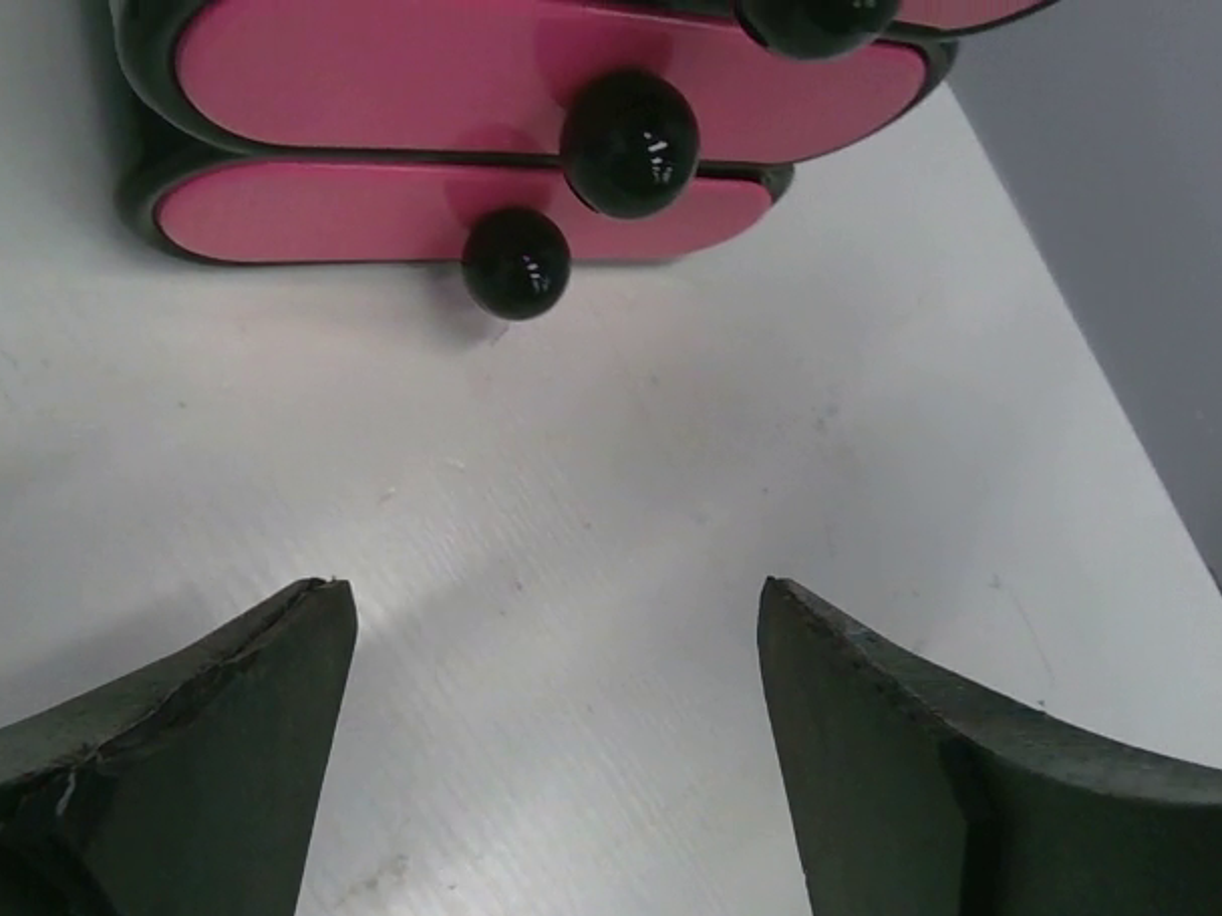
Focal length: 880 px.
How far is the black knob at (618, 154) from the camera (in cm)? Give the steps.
Physical size ~ 3.0 cm
Edge pixels: (578, 195), (679, 94)
Size in the image = sqrt((679 - 578)**2 + (195 - 94)**2) = 143 px
Depth = focal length * physical size / size in the image = 880 * 3.0 / 143 = 18.5 cm
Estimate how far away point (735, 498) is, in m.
0.305
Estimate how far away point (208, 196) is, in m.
0.194
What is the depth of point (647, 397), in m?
0.296
